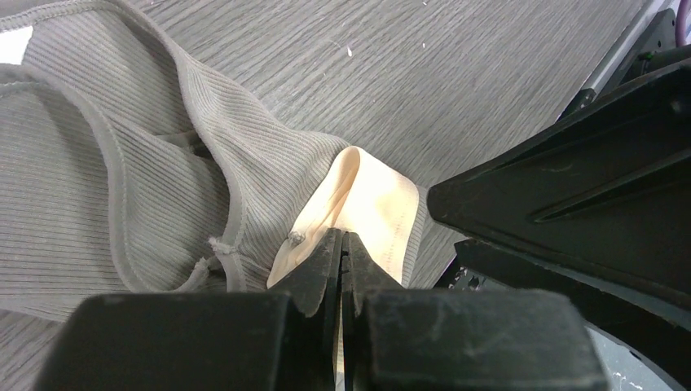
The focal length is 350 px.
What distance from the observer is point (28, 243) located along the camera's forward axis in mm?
105

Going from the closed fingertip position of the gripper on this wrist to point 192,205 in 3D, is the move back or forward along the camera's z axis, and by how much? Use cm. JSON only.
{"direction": "back", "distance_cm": 2.1}

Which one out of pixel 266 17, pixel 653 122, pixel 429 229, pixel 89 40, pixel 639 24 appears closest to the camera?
pixel 653 122

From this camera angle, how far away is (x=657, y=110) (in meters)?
0.099

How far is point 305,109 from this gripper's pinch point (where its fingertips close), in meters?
0.061

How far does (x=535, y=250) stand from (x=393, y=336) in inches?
3.46

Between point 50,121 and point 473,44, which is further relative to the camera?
point 473,44

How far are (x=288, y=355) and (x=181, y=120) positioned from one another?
0.116m

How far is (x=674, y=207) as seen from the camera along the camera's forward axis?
0.090m

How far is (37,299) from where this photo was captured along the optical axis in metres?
0.106

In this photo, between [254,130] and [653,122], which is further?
[254,130]

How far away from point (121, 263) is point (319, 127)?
0.096 meters

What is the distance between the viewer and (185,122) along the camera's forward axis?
5.16 inches

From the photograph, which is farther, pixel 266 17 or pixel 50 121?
pixel 266 17

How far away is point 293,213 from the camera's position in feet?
0.470

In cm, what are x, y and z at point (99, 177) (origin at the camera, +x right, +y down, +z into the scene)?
(-8.1, -0.7, 11.4)

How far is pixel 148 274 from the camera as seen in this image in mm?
121

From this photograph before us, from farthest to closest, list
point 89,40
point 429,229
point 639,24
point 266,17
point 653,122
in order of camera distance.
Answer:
point 639,24
point 429,229
point 266,17
point 89,40
point 653,122

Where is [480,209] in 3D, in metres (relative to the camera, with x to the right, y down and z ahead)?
(0.045, 0.004, 0.116)

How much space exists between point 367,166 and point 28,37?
12.3 cm

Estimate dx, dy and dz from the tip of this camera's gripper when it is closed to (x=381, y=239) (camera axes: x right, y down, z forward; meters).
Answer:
(0.018, 0.000, 0.001)

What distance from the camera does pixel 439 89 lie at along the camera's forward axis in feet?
0.663

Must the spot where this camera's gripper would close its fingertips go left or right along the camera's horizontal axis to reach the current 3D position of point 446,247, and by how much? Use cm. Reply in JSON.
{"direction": "right", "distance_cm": 6.1}

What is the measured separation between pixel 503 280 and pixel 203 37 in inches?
6.63

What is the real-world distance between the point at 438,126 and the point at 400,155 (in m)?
0.033

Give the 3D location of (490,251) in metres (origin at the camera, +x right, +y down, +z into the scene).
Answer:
(0.072, 0.026, 0.174)

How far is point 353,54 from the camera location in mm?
173
